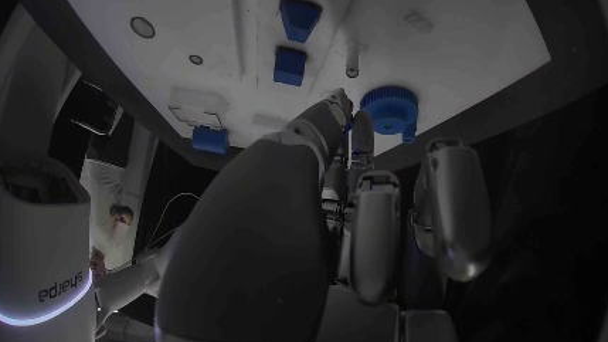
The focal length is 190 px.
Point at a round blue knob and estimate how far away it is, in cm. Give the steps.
Position in the image: (390, 107)
Edges: (389, 85), (389, 135)
Size in pixels = 135 - 85 = 50 px
Real size ≈ 4.7 cm
Depth = focal length × real size / size in pixels = 190 × 4.7 / 50 = 17.9 cm
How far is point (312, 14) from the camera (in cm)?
9.2
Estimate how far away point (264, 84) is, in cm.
16.7
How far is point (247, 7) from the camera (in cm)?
10.6
